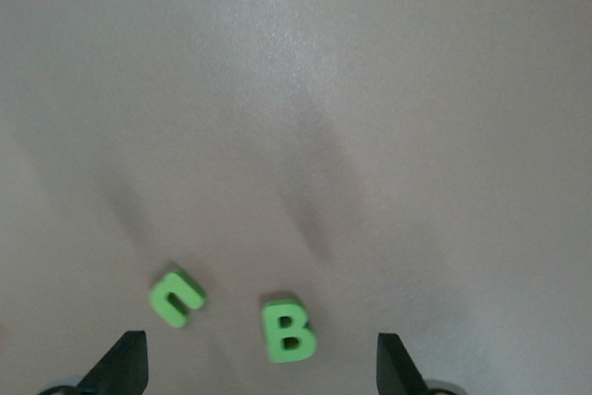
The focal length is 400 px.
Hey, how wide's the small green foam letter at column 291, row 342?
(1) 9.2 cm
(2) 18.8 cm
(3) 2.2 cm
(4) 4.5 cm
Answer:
3
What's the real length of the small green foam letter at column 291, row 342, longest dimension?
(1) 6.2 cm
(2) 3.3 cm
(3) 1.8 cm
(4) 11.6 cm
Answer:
2
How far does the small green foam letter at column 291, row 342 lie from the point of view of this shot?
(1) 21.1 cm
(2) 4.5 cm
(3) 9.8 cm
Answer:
1
